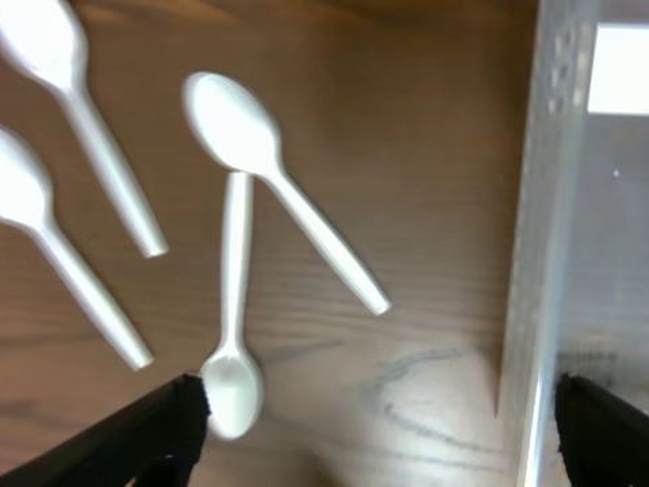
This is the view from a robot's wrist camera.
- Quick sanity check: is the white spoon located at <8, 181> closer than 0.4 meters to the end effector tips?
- Yes.
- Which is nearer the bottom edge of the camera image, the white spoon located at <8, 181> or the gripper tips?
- The gripper tips.
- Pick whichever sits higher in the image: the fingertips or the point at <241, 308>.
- The point at <241, 308>.
